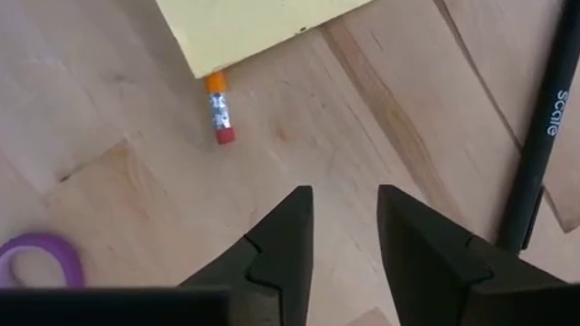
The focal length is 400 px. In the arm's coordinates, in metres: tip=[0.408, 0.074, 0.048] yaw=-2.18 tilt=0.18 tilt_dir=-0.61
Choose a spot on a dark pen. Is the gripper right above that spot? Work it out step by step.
Dark pen: at (557, 92)
Going straight down, the gripper lands at: (342, 164)
Error right in the image ≈ 0.083 m
Error up in the image ≈ 0.029 m
Image right, in the arm's axes = (cos(yaw), sin(yaw)) = (cos(-2.18), sin(-2.18)) = (-0.572, -0.820)
Image up, in the arm's axes = (-sin(yaw), cos(yaw)) = (0.820, -0.572)
Move = error right × image right + error up × image up = 0.083 × (-0.572, -0.820) + 0.029 × (0.820, -0.572) = (-0.024, -0.085) m
Goal = tip + move = (0.408, 0.074) + (-0.024, -0.085) = (0.384, -0.011) m
Length of the move = √((-0.024)² + (-0.085)²) = 0.088 m
Lined up (within 0.02 m)? 0.088 ≥ 0.02, so no
